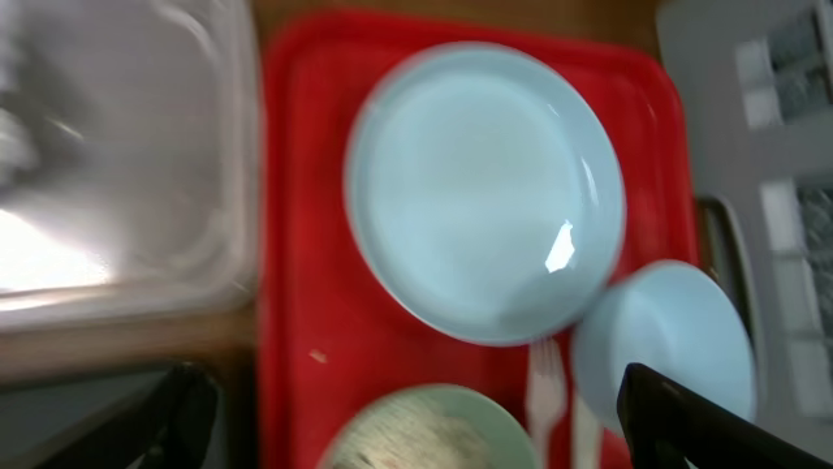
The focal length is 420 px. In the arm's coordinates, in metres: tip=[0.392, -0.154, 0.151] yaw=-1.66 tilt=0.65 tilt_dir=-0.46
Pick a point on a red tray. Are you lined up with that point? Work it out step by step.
Red tray: pixel (348, 349)
Spot straight below the gripper: (343, 331)
Gap right in the image ~ 0.004 m
Gap up in the image ~ -0.010 m
Image right, in the arm's axes = (cos(yaw), sin(yaw)) = (cos(-1.66), sin(-1.66)) = (-0.089, -0.996)
Image up, in the arm's axes = (-sin(yaw), cos(yaw)) = (0.996, -0.089)
Move = gap right * image right + gap up * image up = 0.004 * (-0.089, -0.996) + (-0.010) * (0.996, -0.089) = (-0.010, -0.003) m
New position = tip + move = (0.392, -0.154) + (-0.010, -0.003) = (0.382, -0.157) m
Length of the move = sqrt((-0.010)**2 + (-0.003)**2) = 0.010 m
Lined up (within 0.02 m)? 0.010 < 0.02, so yes
